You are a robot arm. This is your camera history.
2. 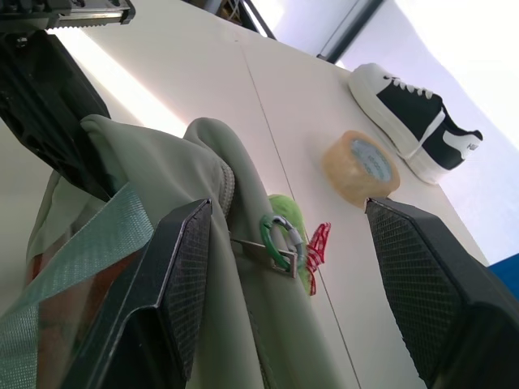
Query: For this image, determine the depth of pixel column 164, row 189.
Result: 10.4 centimeters.
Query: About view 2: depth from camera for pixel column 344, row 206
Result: 41.2 centimeters.
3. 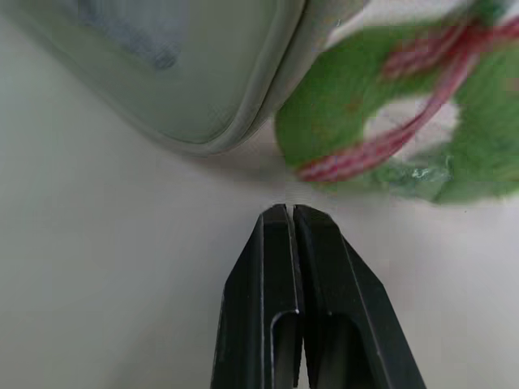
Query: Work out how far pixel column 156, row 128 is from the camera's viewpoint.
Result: 11.1 centimeters.
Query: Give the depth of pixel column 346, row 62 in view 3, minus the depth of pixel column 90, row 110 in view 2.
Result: -5.0 centimeters.
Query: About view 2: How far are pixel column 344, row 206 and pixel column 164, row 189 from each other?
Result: 34.1 centimeters.
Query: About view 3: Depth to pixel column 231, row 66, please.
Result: 7.8 centimeters.
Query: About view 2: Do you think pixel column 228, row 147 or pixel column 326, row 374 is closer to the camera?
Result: Pixel column 326, row 374.
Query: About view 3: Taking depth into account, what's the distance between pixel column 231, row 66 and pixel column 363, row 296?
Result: 5.9 centimeters.
